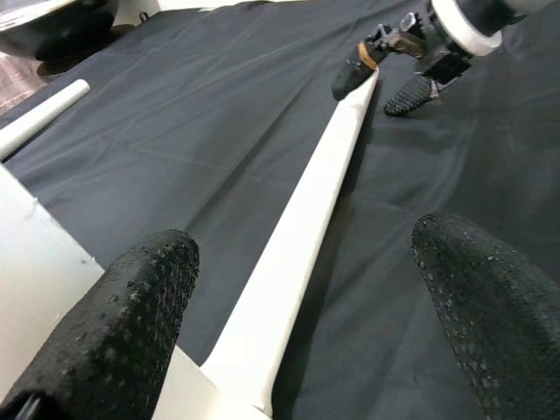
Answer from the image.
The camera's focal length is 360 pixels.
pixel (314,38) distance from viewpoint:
53 centimetres
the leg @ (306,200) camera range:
28 centimetres
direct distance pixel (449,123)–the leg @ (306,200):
16 centimetres
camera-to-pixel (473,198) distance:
26 centimetres
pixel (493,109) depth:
32 centimetres
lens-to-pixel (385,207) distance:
28 centimetres
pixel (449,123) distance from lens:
32 centimetres
